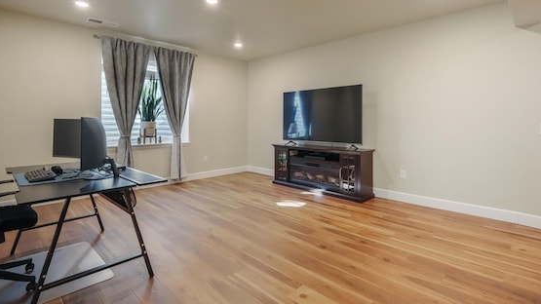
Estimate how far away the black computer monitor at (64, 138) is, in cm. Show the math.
Endpoints: (66, 118), (66, 158)
Real size ≈ 37.0 cm
Size in the image = 158 - 118 = 40 px
Focal length ≈ 270 px
Distance from the camera = focal length · real size / size in the image = 270 · 37.0 / 40 = 249.8 cm
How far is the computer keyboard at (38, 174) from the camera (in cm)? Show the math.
Endpoints: (24, 177), (55, 172)
Real size ≈ 25.2 cm
Size in the image = √((55 - 24)² + (177 - 172)²) = 31 px
Distance from the camera = focal length · real size / size in the image = 270 · 25.2 / 31 = 219.5 cm
